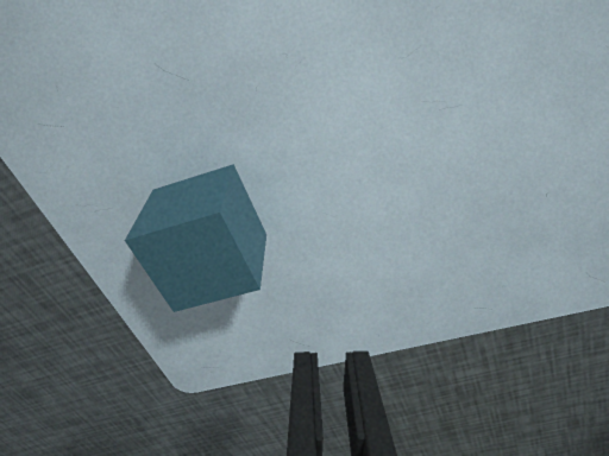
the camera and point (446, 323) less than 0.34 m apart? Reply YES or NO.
YES.
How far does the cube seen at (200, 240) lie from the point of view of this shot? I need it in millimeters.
Close to 177 mm.
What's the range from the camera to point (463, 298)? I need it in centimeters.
Depth: 24.8 cm.
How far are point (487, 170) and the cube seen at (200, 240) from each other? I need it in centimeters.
It's about 12.9 cm.
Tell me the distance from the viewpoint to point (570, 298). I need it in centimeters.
24.8 cm or so.
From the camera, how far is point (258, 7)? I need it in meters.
Its depth is about 0.168 m.
